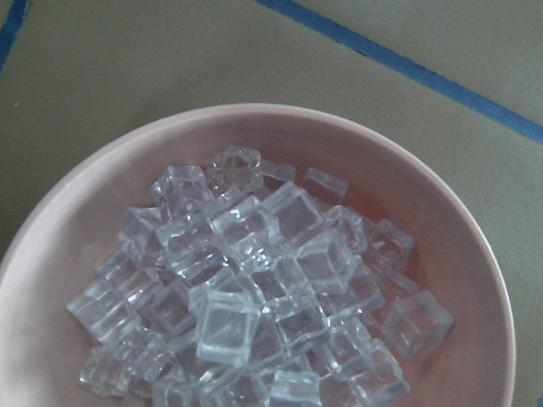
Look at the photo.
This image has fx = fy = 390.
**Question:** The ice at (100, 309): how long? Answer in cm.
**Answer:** 2.9

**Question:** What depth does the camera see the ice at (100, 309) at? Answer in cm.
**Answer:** 18.7

